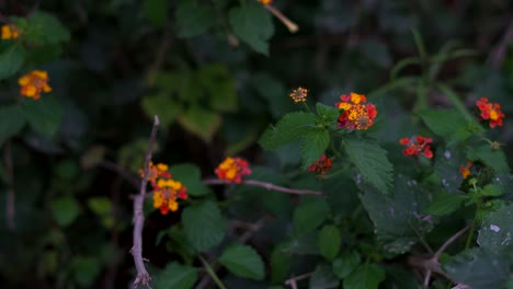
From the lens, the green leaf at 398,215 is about 61.6 centimeters away.
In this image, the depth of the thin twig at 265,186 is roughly 66.6 centimeters.
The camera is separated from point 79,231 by 88.6 centimeters.
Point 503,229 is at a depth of 55.7 centimeters.
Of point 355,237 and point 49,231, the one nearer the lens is point 355,237.
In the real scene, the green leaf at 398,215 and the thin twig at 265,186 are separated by 10.9 centimeters, point to point.
